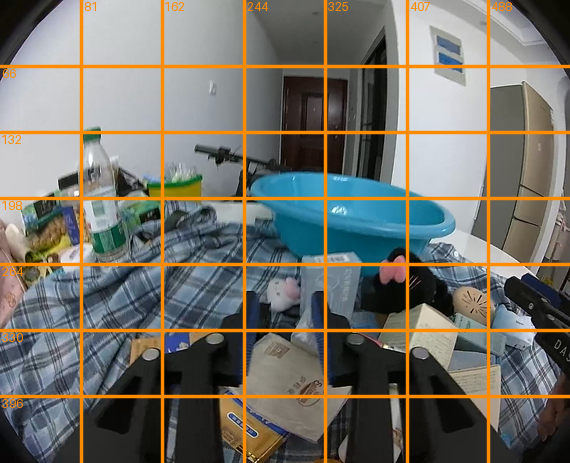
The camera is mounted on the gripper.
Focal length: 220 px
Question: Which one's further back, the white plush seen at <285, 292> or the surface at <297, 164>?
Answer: surface at <297, 164>

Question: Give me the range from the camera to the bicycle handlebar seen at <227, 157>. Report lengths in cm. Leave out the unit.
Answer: 84.5

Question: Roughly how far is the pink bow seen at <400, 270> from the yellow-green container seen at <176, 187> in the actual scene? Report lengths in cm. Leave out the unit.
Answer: 47.2

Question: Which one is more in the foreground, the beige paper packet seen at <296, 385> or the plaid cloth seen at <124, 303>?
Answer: beige paper packet

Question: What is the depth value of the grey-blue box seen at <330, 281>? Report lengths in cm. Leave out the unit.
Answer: 17.1

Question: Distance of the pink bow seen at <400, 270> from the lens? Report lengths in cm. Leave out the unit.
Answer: 14.5

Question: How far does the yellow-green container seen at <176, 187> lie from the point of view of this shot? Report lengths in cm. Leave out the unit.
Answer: 44.7

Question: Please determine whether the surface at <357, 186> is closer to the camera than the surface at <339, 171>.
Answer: Yes

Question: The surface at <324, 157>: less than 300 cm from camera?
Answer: No

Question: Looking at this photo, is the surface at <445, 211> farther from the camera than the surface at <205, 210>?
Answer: No

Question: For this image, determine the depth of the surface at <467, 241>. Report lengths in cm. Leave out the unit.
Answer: 43.2

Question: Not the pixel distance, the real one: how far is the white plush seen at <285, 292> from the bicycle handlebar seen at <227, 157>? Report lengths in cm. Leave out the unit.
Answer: 77.2

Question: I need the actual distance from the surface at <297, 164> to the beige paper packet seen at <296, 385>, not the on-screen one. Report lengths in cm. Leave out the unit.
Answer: 426.1

